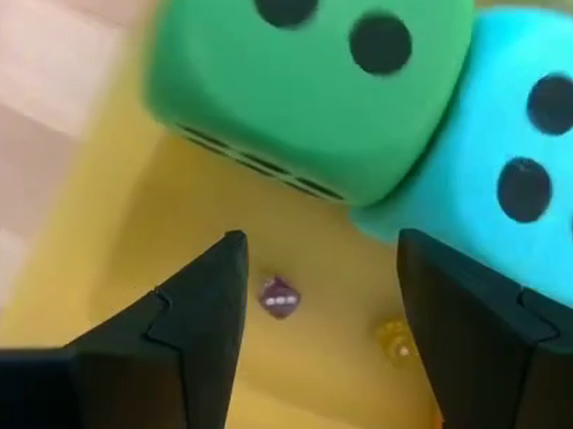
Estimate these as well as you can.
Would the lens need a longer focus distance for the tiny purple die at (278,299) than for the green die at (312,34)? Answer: yes
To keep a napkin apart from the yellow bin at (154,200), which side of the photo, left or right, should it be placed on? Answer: right
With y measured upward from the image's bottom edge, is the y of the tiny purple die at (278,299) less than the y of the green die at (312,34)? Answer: yes
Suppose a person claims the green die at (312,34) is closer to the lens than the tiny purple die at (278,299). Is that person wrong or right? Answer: right
